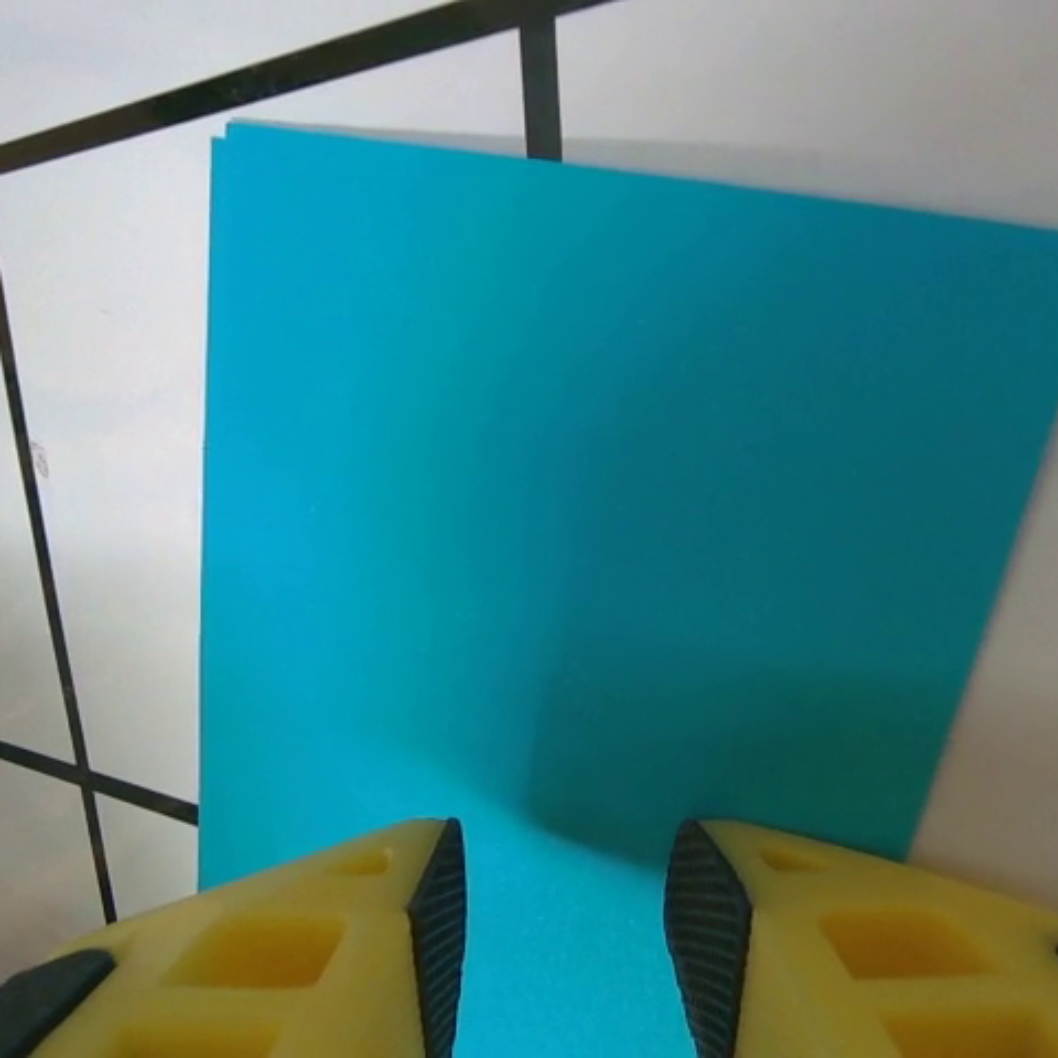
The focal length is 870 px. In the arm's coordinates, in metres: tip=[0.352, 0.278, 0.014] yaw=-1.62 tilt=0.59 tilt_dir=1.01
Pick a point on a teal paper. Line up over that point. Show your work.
Teal paper: pixel (618, 483)
Where the gripper would land: (599, 841)
Error right in the image ≈ 0.003 m
Error up in the image ≈ 0.040 m
Image right, in the arm's axes = (cos(yaw), sin(yaw)) = (cos(-1.62), sin(-1.62)) = (-0.049, -0.999)
Image up, in the arm's axes = (-sin(yaw), cos(yaw)) = (0.999, -0.049)
Move = error right × image right + error up × image up = 0.003 × (-0.049, -0.999) + 0.040 × (0.999, -0.049) = (0.040, -0.005) m
Goal = tip + move = (0.352, 0.278) + (0.040, -0.005) = (0.392, 0.273) m
Distance to move = √(0.040² + (-0.005)²) = 0.040 m
Already lined up (within 0.02 m)? 0.040 ≥ 0.02, so no
